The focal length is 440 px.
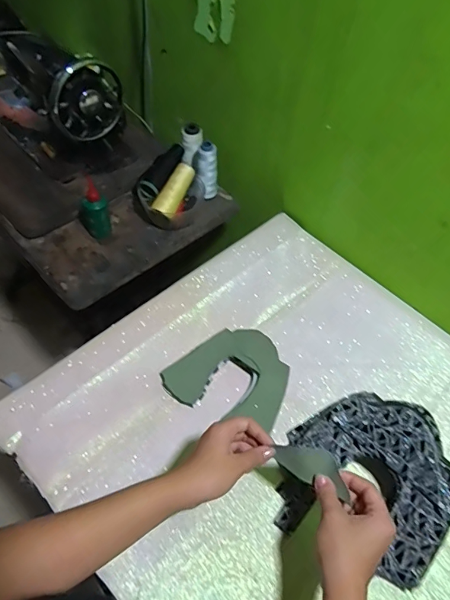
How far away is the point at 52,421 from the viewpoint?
1.948 feet

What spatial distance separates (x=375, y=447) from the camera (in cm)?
52.7

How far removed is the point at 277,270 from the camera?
76.7 centimetres

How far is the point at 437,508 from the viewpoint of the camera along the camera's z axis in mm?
490

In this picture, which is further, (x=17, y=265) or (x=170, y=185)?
(x=17, y=265)

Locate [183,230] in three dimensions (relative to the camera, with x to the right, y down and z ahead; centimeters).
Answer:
(-8.0, -13.3, 83.1)

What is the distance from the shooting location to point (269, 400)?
610 millimetres

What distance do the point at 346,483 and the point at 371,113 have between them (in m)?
0.486

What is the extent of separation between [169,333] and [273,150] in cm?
38.2

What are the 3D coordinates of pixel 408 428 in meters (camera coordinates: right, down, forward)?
(0.218, 0.152, 0.517)

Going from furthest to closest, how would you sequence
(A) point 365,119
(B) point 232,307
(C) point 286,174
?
(C) point 286,174
(B) point 232,307
(A) point 365,119

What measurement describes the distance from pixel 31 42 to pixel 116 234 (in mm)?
417

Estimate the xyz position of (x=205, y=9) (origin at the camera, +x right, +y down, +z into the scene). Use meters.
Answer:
(-0.032, -0.481, 0.723)

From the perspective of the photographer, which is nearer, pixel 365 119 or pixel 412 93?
pixel 412 93

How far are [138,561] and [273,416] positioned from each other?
23.8 centimetres

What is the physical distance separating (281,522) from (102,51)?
41.61 inches

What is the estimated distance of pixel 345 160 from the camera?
69.6 centimetres

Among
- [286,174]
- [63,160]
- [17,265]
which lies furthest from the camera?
[17,265]

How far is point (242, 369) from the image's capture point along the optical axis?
65.7cm

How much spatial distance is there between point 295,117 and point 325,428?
48.9cm

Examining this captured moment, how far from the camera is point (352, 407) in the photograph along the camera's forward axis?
1.794 feet

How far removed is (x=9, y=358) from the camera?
1.472 m

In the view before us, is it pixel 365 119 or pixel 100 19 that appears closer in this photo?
pixel 365 119
